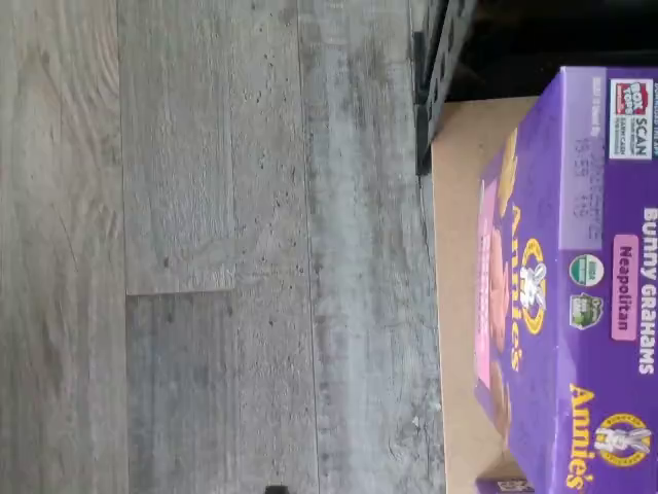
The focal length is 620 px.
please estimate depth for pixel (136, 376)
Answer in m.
roughly 0.471 metres
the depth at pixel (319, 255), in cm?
roughly 47.0 centimetres
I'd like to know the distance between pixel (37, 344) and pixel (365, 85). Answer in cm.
roughly 32.0 centimetres
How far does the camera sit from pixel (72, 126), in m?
roughly 0.489 metres
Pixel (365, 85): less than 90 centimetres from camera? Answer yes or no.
yes
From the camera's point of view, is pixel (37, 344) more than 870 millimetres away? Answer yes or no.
no
